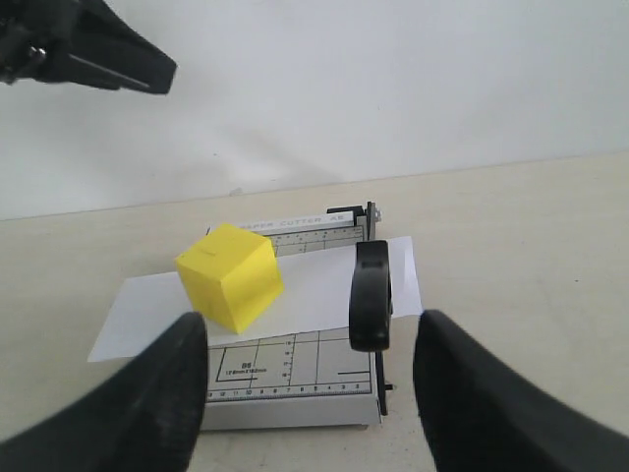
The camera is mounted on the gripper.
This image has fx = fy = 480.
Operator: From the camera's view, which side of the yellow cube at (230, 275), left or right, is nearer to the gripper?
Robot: right
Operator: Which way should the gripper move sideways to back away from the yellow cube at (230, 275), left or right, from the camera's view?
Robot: right
